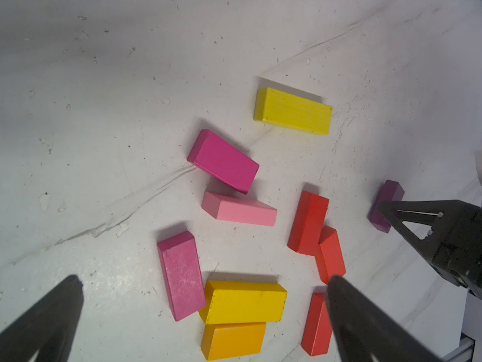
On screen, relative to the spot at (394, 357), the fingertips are higher.
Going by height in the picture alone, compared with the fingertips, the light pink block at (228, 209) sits higher.
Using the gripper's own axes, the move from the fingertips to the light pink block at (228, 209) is 1.7 centimeters right, 3.8 centimeters down and 9.1 centimeters forward.
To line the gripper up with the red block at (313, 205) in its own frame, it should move 11.3 centimeters right and 7.8 centimeters down.
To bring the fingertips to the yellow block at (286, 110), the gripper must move 7.5 centimeters right, 1.5 centimeters up and 16.0 centimeters forward.
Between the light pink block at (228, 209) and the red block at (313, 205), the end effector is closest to the light pink block.
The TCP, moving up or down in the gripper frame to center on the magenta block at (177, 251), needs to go 6.5 centimeters down.
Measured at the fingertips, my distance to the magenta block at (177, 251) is 10.3 centimeters.
